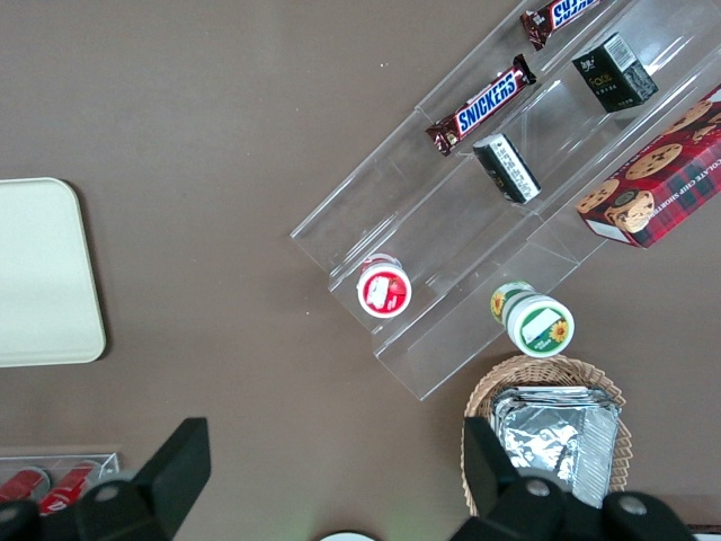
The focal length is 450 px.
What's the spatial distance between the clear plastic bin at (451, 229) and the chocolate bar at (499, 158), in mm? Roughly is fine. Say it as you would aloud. Two hundred millimetres
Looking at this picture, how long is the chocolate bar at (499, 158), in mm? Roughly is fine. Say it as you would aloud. Sixty-nine millimetres
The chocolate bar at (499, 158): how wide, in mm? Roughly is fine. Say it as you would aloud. Thirty-four millimetres
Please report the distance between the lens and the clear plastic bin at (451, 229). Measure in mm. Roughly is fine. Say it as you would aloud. Five hundred ninety-eight millimetres
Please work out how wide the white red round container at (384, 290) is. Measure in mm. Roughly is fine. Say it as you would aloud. Forty-nine millimetres
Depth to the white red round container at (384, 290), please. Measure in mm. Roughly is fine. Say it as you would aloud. Four hundred ten millimetres
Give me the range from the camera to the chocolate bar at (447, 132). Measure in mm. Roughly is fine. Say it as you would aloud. Four hundred eighty-eight millimetres
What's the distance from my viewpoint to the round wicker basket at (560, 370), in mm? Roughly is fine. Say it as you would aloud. Six hundred twenty millimetres
